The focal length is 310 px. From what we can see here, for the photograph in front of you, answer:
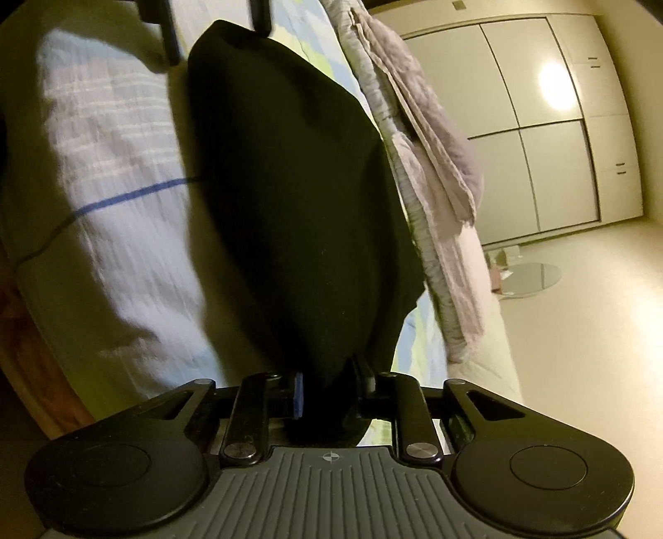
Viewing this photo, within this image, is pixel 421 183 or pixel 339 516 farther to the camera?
pixel 421 183

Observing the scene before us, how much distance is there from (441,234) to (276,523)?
0.865m

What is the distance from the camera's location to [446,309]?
88.3 centimetres

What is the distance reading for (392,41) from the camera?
2.125 feet

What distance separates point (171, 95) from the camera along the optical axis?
0.451 ft

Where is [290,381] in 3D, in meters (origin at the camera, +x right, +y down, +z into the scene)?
(-0.012, 0.031, 0.092)

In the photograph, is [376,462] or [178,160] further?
[178,160]

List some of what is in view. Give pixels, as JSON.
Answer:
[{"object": "white wardrobe", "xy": [538, 124]}, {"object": "garment", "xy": [298, 199]}]

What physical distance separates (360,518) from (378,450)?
0.019 meters

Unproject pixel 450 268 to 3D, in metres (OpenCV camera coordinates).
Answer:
(0.355, -0.039, 0.835)

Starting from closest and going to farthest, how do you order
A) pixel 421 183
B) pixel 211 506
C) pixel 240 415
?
pixel 211 506, pixel 240 415, pixel 421 183

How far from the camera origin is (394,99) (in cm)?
71.5

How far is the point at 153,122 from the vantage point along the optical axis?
0.126 metres

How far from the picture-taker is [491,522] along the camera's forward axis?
0.112 ft

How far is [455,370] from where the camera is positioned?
3.038 ft

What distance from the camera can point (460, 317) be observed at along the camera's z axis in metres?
0.865

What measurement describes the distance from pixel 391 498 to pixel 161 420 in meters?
0.056

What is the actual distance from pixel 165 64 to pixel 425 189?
76.8 centimetres
